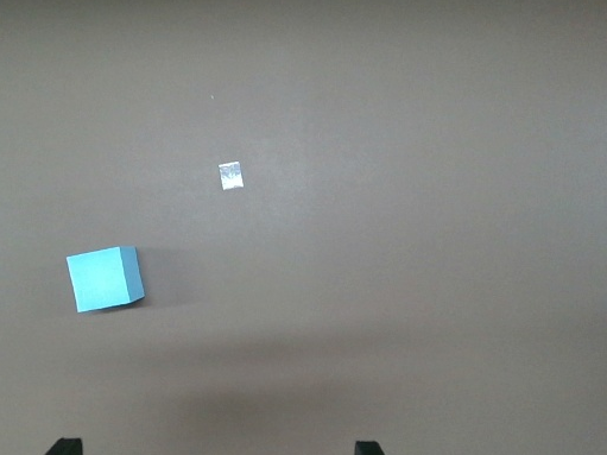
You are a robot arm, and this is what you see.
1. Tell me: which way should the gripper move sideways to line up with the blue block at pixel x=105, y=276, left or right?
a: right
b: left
b
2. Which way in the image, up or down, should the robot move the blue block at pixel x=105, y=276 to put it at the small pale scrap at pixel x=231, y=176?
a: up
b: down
a
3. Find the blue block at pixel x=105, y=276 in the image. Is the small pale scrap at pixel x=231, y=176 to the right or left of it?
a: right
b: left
a
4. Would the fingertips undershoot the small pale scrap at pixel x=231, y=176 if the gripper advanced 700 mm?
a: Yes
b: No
b
